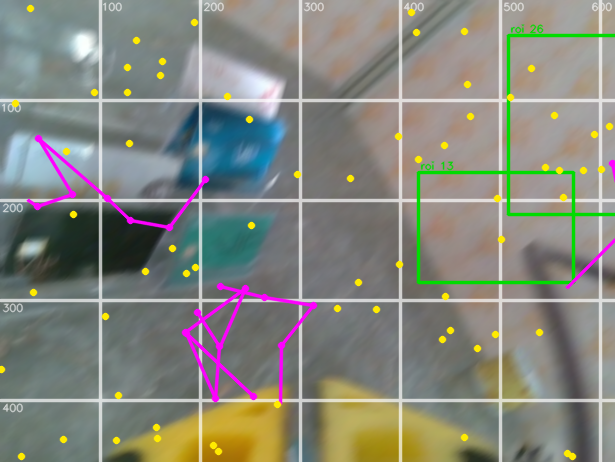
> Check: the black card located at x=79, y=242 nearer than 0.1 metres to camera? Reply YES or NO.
NO
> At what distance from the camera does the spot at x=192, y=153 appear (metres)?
0.272 metres
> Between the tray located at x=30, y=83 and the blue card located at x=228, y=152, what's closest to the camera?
the tray
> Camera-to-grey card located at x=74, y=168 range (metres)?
0.203 metres
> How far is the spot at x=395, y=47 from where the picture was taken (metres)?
0.849 metres
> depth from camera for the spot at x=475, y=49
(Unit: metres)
0.784 metres
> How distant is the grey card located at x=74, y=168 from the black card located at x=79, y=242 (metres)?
0.039 metres
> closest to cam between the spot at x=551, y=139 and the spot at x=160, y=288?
the spot at x=160, y=288
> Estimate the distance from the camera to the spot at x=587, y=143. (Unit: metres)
0.675 metres
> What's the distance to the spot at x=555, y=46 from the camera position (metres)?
0.712 metres
